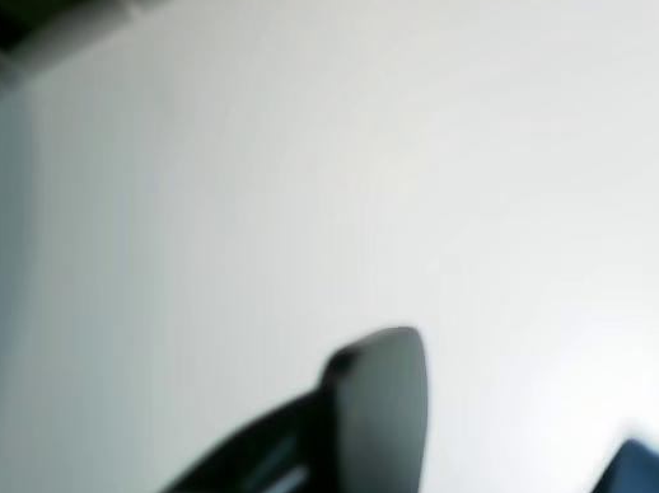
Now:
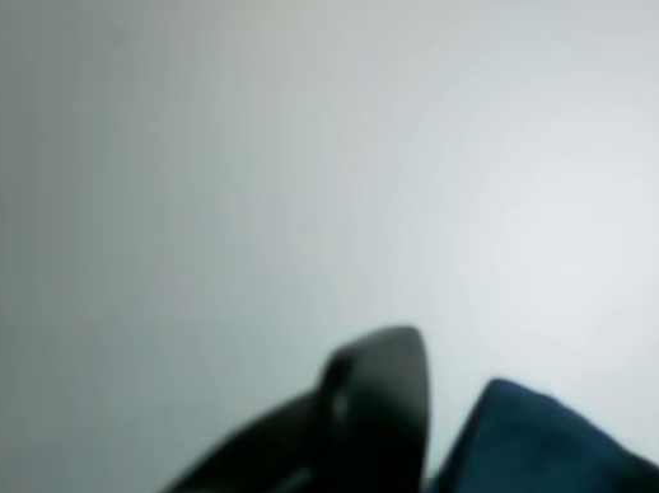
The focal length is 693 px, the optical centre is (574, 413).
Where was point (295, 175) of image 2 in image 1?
[455, 313]
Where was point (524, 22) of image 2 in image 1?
[601, 236]
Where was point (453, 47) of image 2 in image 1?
[556, 247]
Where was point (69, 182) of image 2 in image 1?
[315, 306]
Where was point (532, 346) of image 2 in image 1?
[604, 426]
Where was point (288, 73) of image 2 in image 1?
[454, 255]
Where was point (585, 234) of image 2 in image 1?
[640, 361]
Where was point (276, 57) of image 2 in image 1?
[448, 246]
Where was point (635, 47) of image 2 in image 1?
out of view
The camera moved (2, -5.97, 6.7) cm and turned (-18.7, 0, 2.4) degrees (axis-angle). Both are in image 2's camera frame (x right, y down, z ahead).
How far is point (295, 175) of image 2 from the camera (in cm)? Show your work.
Same point in image 1: (455, 313)
Lens distortion: small
Without the rotation = (455, 313) rotated by (18.7, 0, -2.4) degrees = (432, 67)
Shift in x = 432 - 295 = 137 px
Pixels from centre = 432 - 574 = -142 px
Depth = (focal length * move right - pixels from centre * move ahead) / shift = (693 * 2 - (-142) * 6.7) / 137 = (1386 - (-951.4)) / 137 = 2337.4 / 137 = 17.1 cm
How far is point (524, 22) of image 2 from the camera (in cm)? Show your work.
Same point in image 1: (601, 236)
Lens distortion: small
Without the rotation = (601, 236) rotated by (18.7, 0, -2.4) degrees = (591, -39)
Shift in x = 591 - 524 = 67 px
Pixels from centre = 591 - 574 = 17 px
Depth = (focal length * move right - pixels from centre * move ahead) / shift = (693 * 2 - 17 * 6.7) / 67 = (1386 - 113.9) / 67 = 1272.1 / 67 = 19.0 cm
